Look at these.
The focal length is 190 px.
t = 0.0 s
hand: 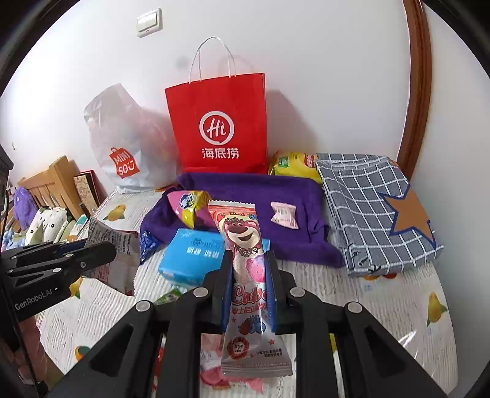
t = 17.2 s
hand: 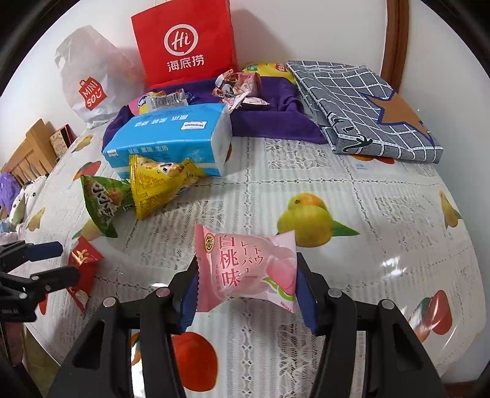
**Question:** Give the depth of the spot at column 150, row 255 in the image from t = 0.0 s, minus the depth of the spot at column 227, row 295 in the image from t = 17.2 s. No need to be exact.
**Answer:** 23 cm

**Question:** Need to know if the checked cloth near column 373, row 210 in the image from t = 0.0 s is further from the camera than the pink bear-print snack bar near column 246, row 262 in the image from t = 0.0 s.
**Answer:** yep

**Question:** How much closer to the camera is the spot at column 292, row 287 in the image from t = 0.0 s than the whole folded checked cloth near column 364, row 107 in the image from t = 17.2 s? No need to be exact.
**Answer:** 19 cm

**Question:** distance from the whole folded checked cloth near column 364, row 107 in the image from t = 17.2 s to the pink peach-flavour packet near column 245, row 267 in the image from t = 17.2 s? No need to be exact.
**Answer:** about 37 cm

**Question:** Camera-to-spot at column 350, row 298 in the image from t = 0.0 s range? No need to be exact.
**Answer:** about 24 cm

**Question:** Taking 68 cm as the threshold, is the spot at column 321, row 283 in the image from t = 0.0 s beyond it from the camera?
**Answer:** nope

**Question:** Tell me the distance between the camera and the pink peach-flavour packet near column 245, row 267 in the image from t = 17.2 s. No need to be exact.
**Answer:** about 10 cm

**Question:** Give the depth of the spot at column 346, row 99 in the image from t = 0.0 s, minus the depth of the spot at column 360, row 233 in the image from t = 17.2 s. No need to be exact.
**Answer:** 26 cm

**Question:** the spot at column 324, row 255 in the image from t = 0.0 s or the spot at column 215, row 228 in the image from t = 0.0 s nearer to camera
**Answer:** the spot at column 324, row 255 in the image from t = 0.0 s

